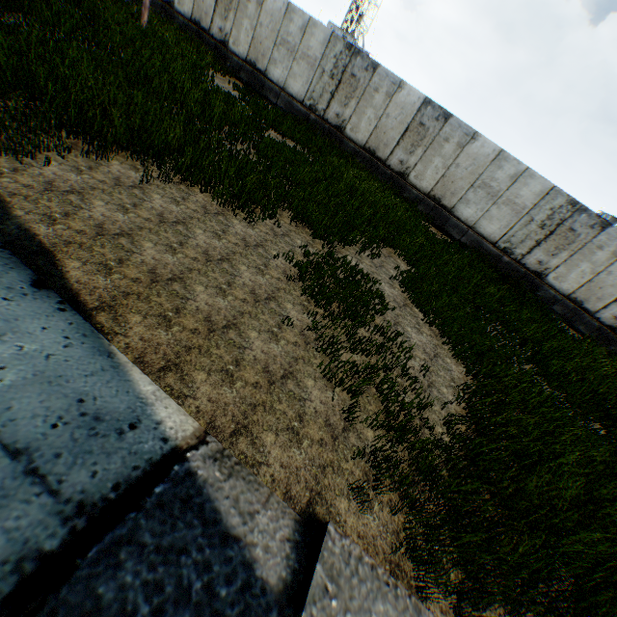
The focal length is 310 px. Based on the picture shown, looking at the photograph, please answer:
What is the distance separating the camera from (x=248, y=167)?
741 cm

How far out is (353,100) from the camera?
13742mm

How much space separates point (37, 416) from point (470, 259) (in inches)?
519

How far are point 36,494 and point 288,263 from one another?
15.1 ft

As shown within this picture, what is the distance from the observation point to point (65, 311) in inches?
123

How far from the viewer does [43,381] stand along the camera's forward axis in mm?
2443

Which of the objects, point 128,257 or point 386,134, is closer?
point 128,257

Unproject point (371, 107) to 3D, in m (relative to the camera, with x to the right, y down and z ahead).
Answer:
(2.77, -8.82, 13.54)

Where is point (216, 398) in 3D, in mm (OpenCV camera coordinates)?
(-983, 962, 3293)

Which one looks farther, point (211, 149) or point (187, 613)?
point (211, 149)

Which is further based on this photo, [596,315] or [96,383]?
[596,315]

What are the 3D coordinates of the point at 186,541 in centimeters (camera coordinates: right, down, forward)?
(-86, 164, 217)

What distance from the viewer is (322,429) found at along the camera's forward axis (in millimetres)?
3676

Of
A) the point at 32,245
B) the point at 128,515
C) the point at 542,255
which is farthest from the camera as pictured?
the point at 542,255

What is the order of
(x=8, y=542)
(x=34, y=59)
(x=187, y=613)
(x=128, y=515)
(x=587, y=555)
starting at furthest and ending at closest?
(x=34, y=59)
(x=587, y=555)
(x=128, y=515)
(x=187, y=613)
(x=8, y=542)

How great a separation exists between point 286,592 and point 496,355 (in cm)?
650

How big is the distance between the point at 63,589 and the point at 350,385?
10.5 feet

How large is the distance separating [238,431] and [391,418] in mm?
2100

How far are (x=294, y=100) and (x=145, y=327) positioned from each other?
15264 mm

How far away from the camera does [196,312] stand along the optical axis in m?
3.97

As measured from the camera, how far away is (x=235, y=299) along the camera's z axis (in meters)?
4.50

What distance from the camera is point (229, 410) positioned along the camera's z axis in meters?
3.28

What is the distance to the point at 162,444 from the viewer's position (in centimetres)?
262
